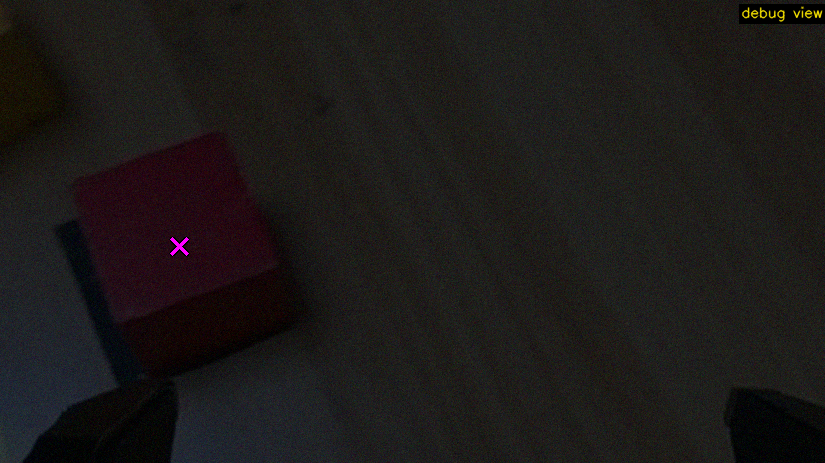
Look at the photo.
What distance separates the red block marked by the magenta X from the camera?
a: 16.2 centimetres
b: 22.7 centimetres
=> b
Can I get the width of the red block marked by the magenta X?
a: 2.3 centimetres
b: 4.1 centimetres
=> b
